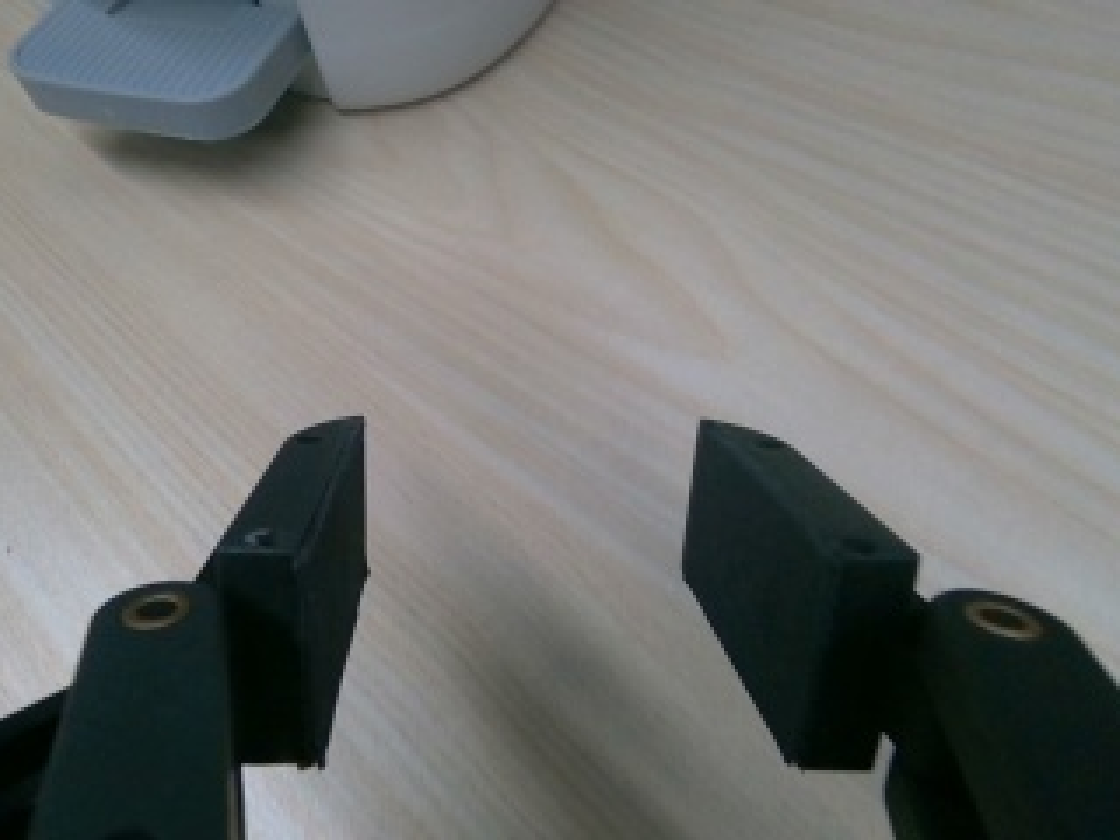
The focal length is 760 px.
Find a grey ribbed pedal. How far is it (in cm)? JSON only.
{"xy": [180, 68], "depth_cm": 17.5}
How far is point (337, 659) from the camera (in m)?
0.08
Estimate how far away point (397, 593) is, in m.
0.14
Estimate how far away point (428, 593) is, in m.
0.14
